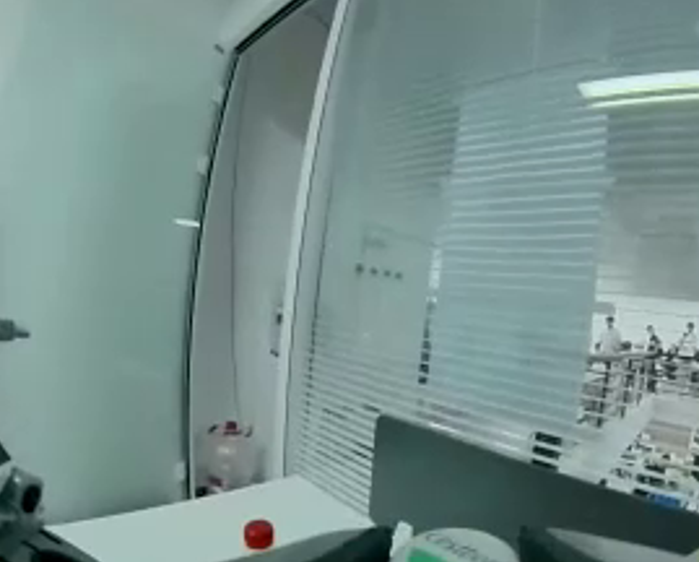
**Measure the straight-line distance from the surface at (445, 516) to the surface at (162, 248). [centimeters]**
That's roughly 159.6 cm.

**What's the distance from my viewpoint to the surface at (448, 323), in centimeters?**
About 73.3 cm.

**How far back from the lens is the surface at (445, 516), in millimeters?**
It's roughly 592 mm from the lens.

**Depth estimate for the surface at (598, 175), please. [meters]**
About 0.535 m from the camera.

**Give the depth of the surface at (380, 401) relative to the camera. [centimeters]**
84.3 cm or so.

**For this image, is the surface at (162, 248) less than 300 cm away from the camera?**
Yes.

